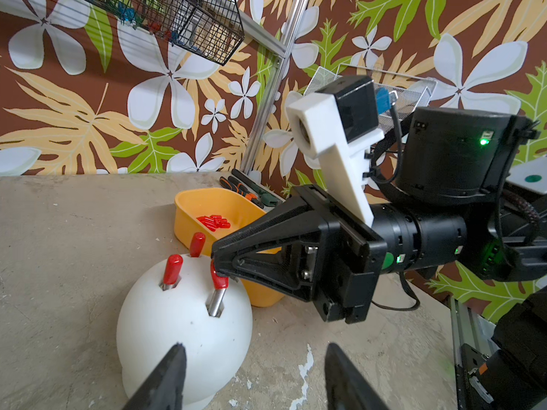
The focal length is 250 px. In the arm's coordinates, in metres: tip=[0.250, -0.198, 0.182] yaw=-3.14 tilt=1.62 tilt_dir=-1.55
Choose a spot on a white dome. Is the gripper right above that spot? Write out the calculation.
White dome: pixel (182, 330)
Where the gripper would land: below the picture
Gap right in the picture ≈ -0.033 m
Gap up in the picture ≈ 0.063 m
Picture right, in the arm's axes = (cos(yaw), sin(yaw)) = (cos(-3.14), sin(-3.14)) = (-1.000, -0.002)
Picture up, in the arm's axes = (-sin(yaw), cos(yaw)) = (0.002, -1.000)
Move = gap right * picture right + gap up * picture up = -0.033 * (-1.000, -0.002) + 0.063 * (0.002, -1.000) = (0.033, -0.063) m
Target = tip + move = (0.250, -0.198) + (0.033, -0.063) = (0.283, -0.261) m
Distance to move = sqrt(0.033^2 + (-0.063)^2) = 0.071 m
Lined up (within 0.02 m)? 0.071 >= 0.02, so no
